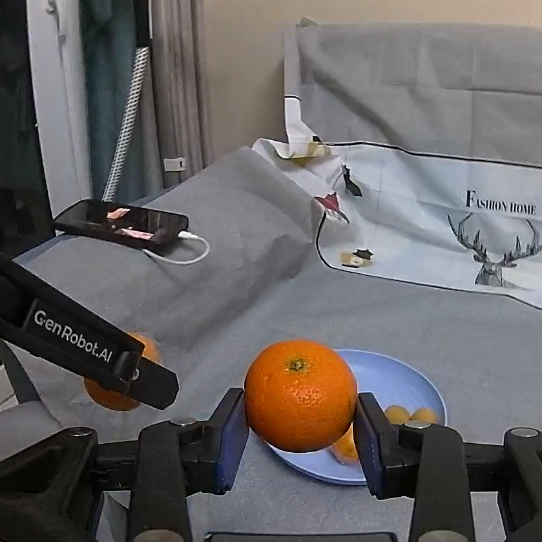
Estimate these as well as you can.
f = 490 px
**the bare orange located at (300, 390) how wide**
1.2 inches

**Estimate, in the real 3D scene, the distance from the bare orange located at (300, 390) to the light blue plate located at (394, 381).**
16.6 inches

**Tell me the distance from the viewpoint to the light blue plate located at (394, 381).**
20.8 inches

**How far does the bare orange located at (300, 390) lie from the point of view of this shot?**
5.0 inches

